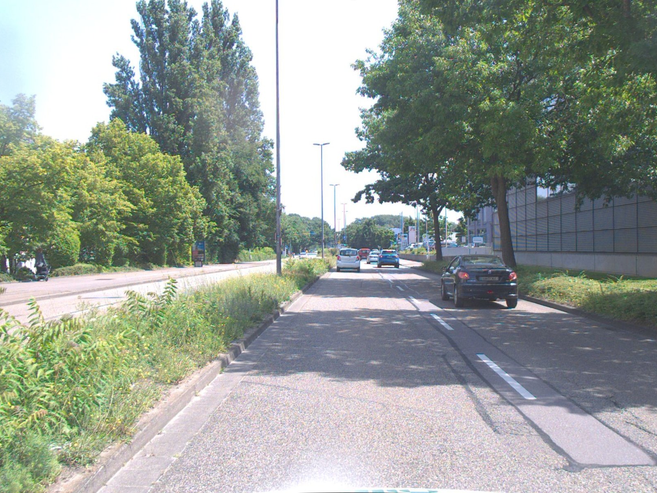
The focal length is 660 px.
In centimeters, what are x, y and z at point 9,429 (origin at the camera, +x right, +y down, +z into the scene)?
(-189, 103, 401)

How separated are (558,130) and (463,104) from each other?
3.36 meters

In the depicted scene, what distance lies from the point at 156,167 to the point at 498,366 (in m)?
43.1

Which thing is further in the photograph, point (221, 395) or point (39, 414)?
point (221, 395)

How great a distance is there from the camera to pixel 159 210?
51.2 metres

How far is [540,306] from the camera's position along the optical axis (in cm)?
1891

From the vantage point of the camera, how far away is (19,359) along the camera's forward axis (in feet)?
15.1

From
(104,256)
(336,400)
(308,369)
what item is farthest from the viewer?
(104,256)

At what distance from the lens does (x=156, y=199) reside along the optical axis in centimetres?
4939

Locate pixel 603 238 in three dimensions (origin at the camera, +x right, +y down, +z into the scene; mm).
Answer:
(14537, -376, 34654)

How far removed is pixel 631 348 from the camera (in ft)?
35.9

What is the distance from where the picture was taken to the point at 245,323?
1182cm

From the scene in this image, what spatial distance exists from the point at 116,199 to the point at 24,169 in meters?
10.4

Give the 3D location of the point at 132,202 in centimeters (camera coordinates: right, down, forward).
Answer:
(-1411, -301, 4824)

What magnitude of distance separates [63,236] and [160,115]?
152ft

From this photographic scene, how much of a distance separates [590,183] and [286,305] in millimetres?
16195

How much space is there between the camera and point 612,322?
13.9m

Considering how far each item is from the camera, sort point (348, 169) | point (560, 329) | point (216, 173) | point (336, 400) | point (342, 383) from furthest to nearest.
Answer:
1. point (216, 173)
2. point (348, 169)
3. point (560, 329)
4. point (342, 383)
5. point (336, 400)

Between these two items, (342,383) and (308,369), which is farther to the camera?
(308,369)

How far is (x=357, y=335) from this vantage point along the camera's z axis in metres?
12.5

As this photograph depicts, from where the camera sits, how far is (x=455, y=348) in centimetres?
1093

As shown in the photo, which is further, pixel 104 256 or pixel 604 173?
pixel 104 256

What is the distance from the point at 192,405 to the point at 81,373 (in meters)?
1.54
